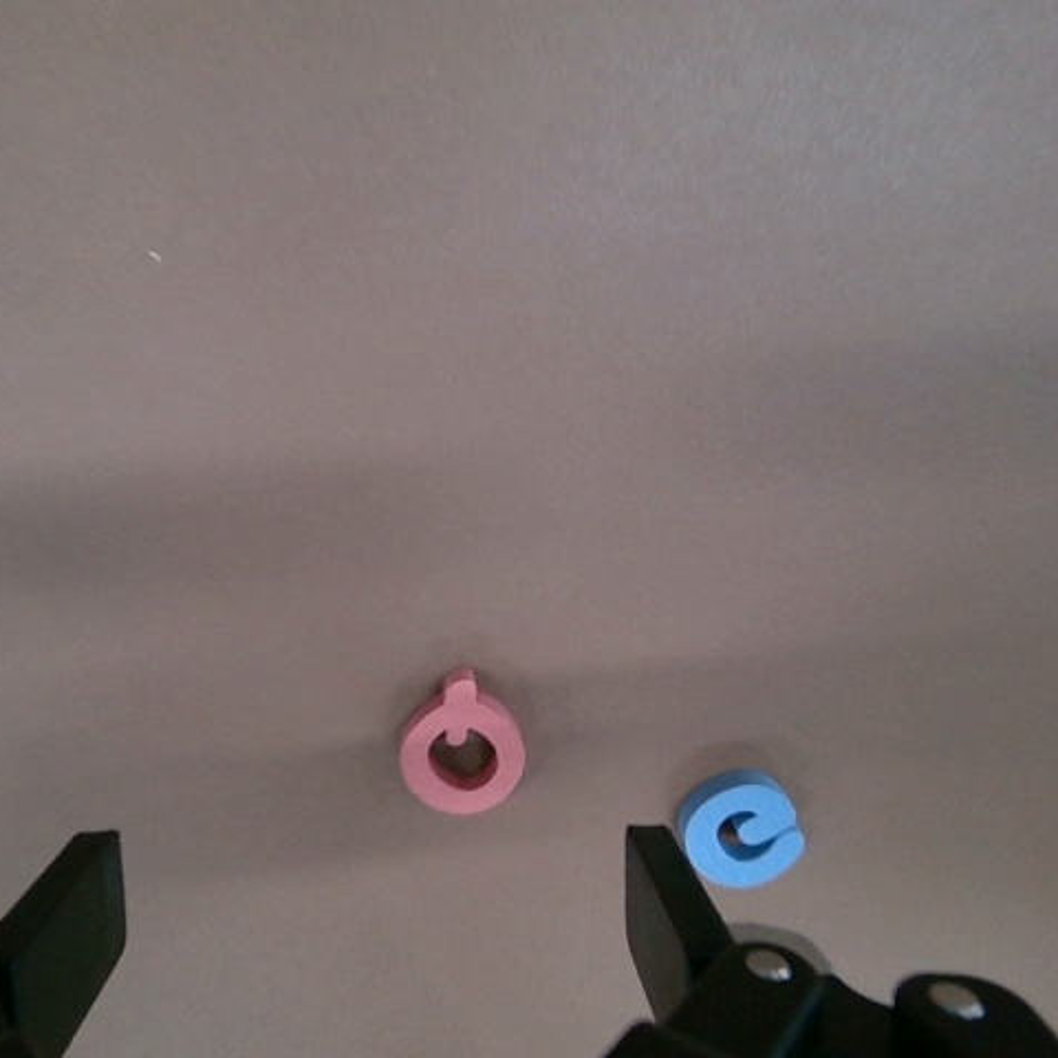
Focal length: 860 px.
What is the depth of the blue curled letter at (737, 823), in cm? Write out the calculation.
Physical span ≈ 3.3 cm
Opposite edges: (714, 778), (767, 882)
Apparent span = √((767 - 714)² + (882 - 778)²) = 117 px
Distance from the camera = focal length · physical span / apparent span = 860 · 3.3 / 117 = 24.3 cm
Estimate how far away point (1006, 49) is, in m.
0.190
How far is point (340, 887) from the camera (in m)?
0.244
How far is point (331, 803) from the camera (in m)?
0.237
